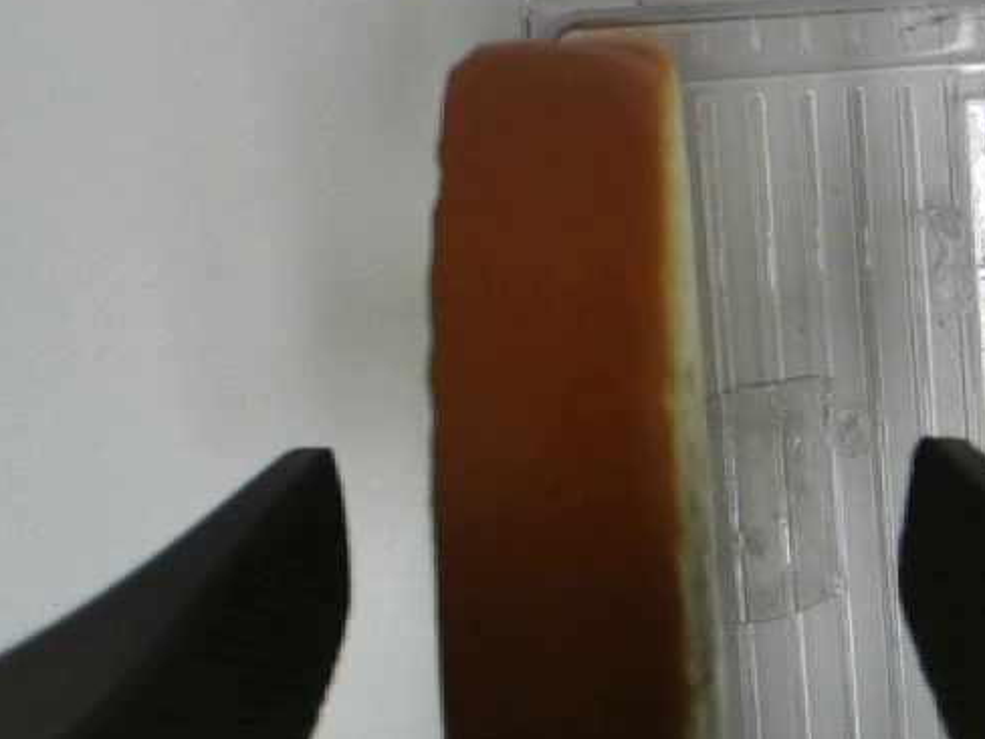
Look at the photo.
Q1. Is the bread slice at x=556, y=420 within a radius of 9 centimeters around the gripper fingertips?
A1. Yep.

